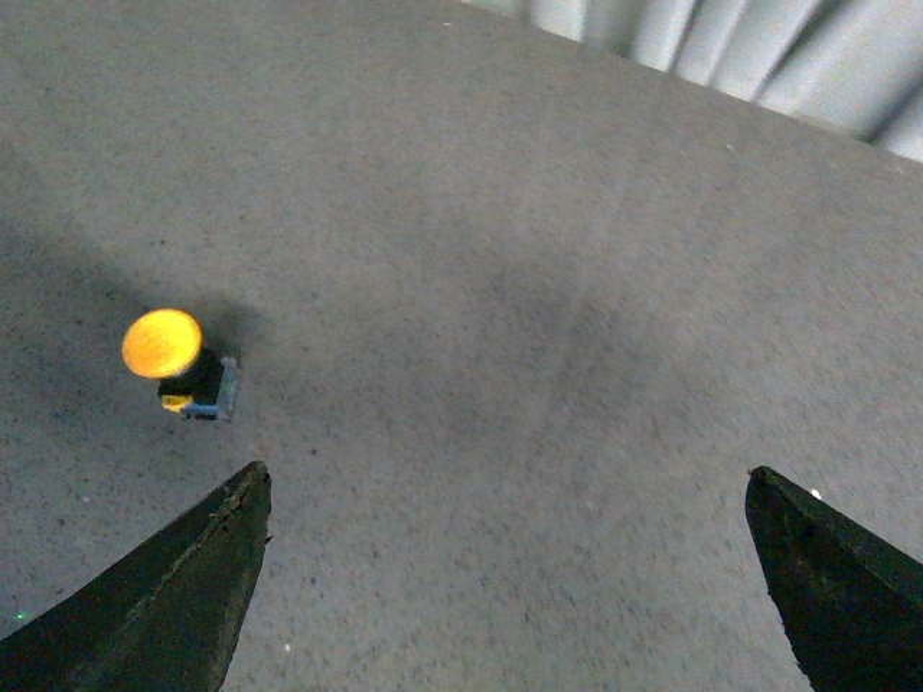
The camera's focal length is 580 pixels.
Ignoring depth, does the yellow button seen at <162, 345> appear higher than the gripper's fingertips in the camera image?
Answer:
Yes.
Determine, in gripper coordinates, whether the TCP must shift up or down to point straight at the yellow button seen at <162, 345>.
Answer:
Go down.
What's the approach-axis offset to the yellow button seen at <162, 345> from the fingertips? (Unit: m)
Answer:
The yellow button seen at <162, 345>: 0.176 metres.
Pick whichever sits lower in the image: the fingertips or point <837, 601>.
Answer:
Point <837, 601> is lower in the image.
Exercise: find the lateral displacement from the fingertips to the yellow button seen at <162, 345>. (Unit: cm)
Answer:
Around 16.0 centimetres to the left.
